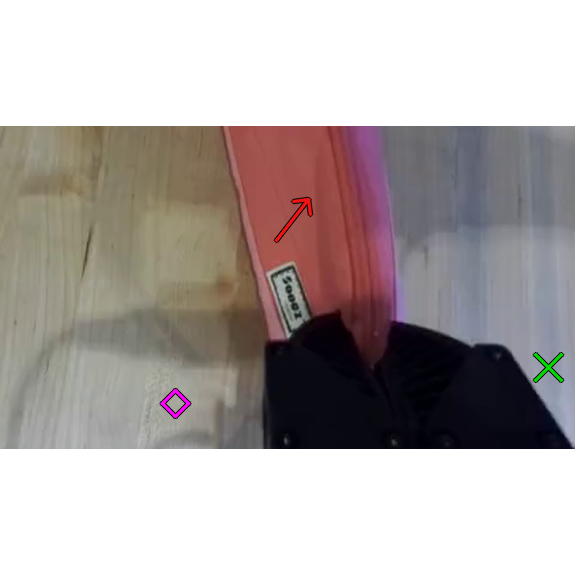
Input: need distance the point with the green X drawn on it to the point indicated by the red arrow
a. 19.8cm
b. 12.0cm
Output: a
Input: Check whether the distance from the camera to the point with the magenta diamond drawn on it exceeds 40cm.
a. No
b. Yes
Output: a
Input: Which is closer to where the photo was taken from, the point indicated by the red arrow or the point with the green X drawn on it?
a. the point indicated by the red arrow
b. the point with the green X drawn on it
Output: a
